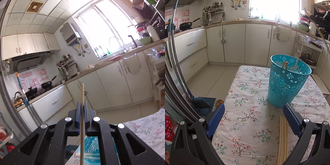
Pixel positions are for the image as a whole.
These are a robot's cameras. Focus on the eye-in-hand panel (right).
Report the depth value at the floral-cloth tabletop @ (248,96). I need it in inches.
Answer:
Roughly 11.8 in.
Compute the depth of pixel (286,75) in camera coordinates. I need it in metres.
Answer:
Roughly 0.170 m.
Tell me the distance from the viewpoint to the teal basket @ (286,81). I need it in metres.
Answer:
Roughly 0.178 m.
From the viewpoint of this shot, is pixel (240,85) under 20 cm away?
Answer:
Nope.
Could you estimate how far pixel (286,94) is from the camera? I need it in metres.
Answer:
Roughly 0.203 m.
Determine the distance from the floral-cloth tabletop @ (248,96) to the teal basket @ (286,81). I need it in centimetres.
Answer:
Roughly 16.4 cm.
